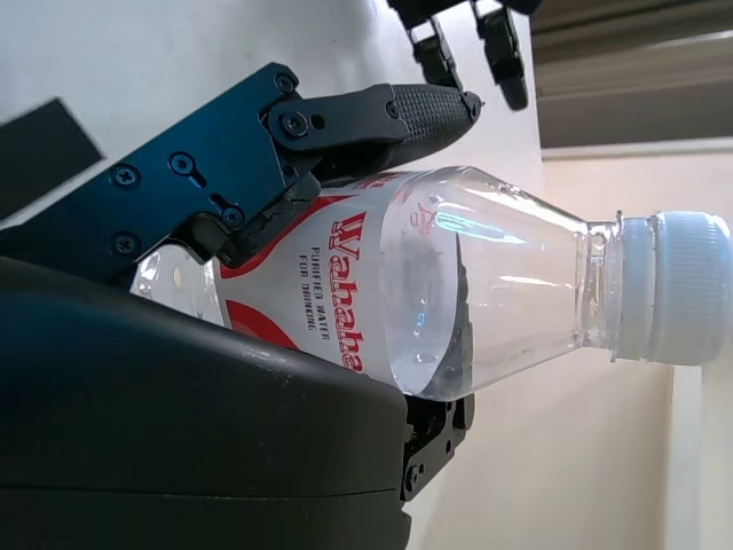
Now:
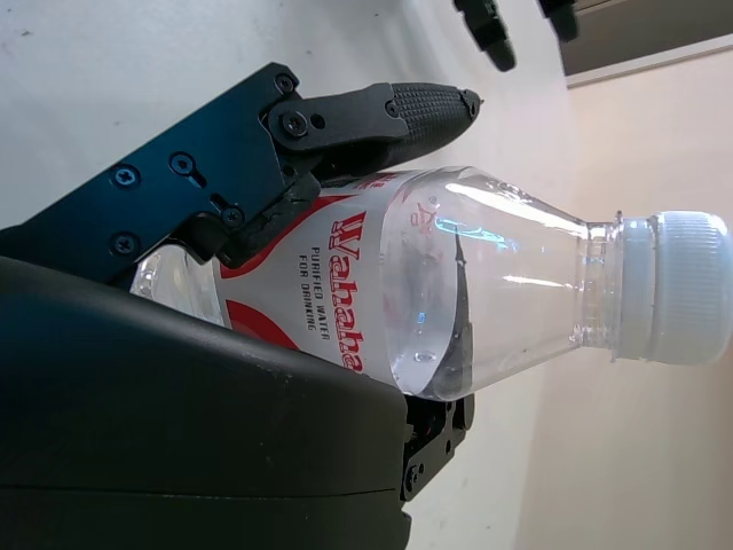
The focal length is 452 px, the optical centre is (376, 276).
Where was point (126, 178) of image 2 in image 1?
on the gripper
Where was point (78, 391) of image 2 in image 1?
on the gripper
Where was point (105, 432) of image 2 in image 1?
on the gripper
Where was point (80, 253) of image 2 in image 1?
on the gripper
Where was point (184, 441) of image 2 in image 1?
on the gripper
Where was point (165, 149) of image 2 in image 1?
on the gripper
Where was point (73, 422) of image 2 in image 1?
on the gripper
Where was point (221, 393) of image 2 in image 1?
on the gripper
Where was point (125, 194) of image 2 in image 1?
on the gripper
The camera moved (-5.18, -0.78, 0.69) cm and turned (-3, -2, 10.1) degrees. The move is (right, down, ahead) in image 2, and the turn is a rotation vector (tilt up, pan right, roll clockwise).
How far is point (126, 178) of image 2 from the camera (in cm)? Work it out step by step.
Same point in image 1: it moves with the camera, so can't triangulate
Depth by eye ≈ 7.1 cm
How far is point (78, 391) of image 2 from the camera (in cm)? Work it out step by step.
Same point in image 1: it moves with the camera, so can't triangulate
Depth by eye ≈ 5.0 cm
